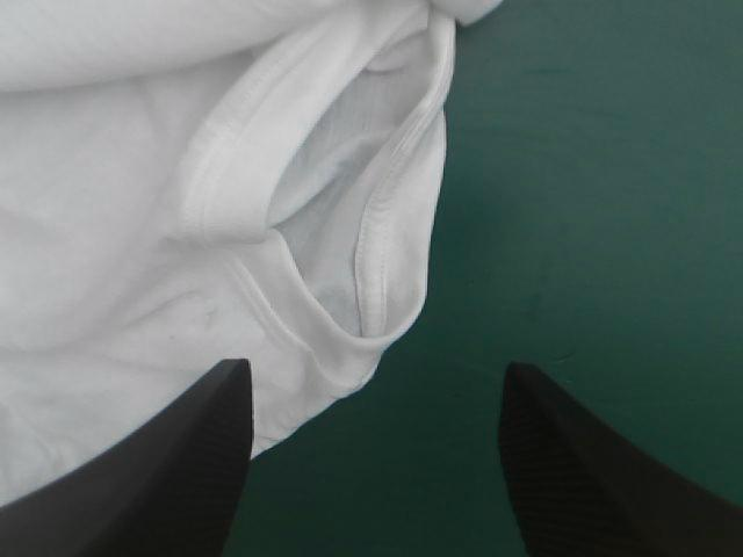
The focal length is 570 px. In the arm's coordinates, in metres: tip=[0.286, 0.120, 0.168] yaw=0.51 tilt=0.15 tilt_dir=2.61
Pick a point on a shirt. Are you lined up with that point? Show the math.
Shirt: at (347, 222)
Where the gripper would land: (391, 288)
Gap right in the image ≈ -0.016 m
Gap up in the image ≈ 0.023 m
Image right, in the arm's axes = (cos(yaw), sin(yaw)) = (cos(0.51), sin(0.51)) = (0.873, 0.488)
Image up, in the arm's axes = (-sin(yaw), cos(yaw)) = (-0.488, 0.873)
Move = gap right × image right + gap up × image up = -0.016 × (0.873, 0.488) + 0.023 × (-0.488, 0.873) = (-0.025, 0.012) m
Goal = tip + move = (0.286, 0.120) + (-0.025, 0.012) = (0.261, 0.132) m
Distance to move = √((-0.025)² + 0.012²) = 0.028 m
Lined up (within 0.02 m)? 0.028 ≥ 0.02, so no
